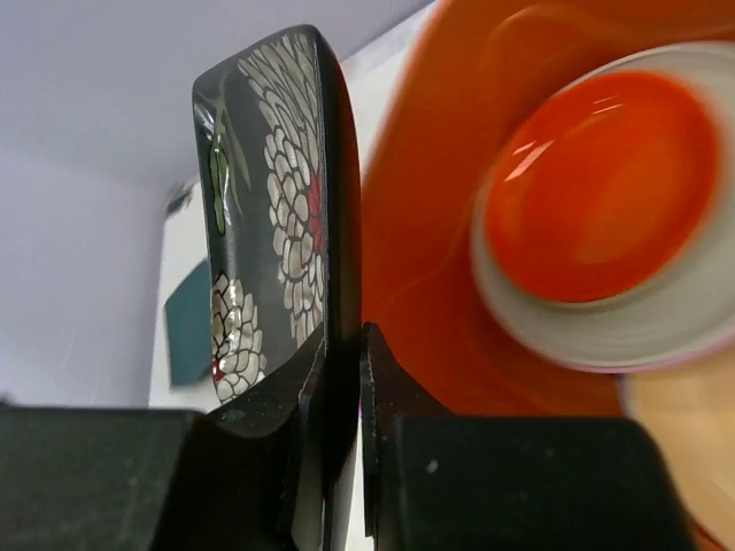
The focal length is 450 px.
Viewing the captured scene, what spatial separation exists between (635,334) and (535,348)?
0.196 ft

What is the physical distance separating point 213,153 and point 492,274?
208 millimetres

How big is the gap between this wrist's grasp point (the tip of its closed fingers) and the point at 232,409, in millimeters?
74

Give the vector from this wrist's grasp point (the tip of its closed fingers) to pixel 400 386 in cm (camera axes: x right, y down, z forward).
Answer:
(1.3, 0.4, -5.9)

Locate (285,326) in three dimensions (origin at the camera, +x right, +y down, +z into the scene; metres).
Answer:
(-0.036, 0.019, 0.196)

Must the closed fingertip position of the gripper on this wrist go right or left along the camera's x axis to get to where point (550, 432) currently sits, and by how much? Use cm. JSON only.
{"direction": "right", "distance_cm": 2.0}

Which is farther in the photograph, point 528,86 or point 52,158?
point 52,158

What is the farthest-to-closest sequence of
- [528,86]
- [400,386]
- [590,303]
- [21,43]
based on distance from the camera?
[21,43], [528,86], [590,303], [400,386]

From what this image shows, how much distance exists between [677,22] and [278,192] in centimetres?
23.4

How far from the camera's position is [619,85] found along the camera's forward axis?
277mm

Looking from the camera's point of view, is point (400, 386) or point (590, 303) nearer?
point (400, 386)

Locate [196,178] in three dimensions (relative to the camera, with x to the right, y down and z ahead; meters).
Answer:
(-0.339, -0.206, 0.889)

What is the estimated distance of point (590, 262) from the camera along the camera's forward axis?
0.283m

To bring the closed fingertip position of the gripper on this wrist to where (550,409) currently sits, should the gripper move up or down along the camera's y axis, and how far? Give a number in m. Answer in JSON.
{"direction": "down", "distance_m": 0.073}

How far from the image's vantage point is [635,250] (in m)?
0.264

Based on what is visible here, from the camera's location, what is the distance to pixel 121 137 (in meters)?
0.754

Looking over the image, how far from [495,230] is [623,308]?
0.103 metres

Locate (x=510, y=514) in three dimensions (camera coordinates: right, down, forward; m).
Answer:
(0.009, 0.015, 0.030)

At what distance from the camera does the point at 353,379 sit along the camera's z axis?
12.3cm

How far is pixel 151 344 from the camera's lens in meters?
0.923

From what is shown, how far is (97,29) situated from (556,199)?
56.8 cm

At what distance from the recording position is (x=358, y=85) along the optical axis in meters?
0.585

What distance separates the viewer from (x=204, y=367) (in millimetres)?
692

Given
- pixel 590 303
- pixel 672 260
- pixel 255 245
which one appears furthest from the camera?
pixel 590 303

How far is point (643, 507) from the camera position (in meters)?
0.030

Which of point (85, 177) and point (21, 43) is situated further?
point (85, 177)

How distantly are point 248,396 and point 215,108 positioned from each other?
17.0cm
